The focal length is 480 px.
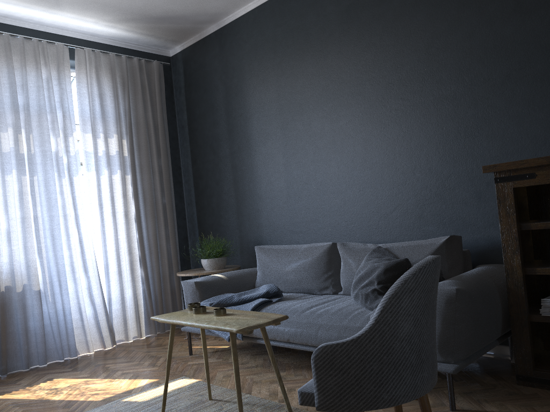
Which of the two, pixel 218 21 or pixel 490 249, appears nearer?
pixel 490 249

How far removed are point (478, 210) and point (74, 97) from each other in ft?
12.7

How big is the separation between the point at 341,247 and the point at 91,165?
8.14ft

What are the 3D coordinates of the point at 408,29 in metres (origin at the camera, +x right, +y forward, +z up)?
(0.92, 3.28, 1.27)

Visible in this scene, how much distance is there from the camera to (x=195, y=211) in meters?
5.18

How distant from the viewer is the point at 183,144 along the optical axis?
525cm

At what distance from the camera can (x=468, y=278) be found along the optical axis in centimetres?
249

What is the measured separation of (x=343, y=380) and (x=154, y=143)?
382 centimetres

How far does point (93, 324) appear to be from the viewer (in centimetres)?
427

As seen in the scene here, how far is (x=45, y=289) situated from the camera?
3.98 metres

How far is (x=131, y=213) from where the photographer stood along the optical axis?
15.1ft

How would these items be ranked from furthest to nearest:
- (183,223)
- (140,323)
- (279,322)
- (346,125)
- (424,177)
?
(183,223)
(140,323)
(346,125)
(424,177)
(279,322)

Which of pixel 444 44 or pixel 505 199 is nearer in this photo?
pixel 505 199

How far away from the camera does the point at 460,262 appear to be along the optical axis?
9.50 ft

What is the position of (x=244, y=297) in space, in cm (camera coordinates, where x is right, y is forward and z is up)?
(-22, 343, -61)

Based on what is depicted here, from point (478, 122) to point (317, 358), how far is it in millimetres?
2115

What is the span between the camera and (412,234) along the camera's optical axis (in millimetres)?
3352

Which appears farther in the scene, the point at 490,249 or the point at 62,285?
the point at 62,285

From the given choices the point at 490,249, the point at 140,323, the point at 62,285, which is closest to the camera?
the point at 490,249

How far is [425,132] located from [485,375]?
5.17ft

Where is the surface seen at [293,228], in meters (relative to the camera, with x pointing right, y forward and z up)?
(0.16, 4.16, -0.13)

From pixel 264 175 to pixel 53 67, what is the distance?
2113 mm

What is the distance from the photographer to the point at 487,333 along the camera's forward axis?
2.43 metres
